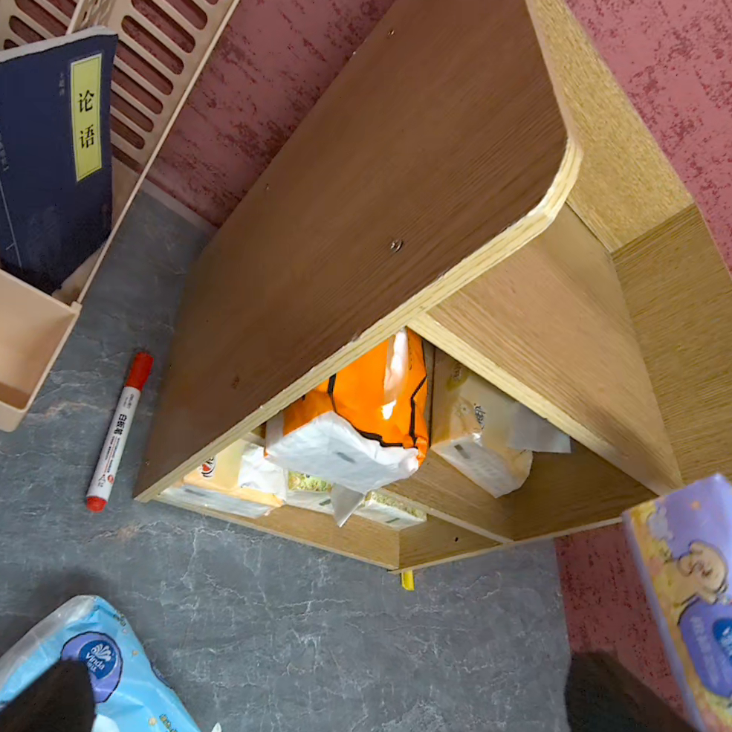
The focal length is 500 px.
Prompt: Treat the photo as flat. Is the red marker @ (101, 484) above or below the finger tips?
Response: Above.

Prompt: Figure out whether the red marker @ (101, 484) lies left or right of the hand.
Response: left

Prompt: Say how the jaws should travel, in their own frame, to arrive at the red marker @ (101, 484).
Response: Left: 18.6 cm, down: 15.6 cm, forward: 27.1 cm.

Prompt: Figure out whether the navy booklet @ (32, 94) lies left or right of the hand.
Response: left

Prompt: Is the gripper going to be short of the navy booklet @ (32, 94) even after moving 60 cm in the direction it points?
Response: Nope.

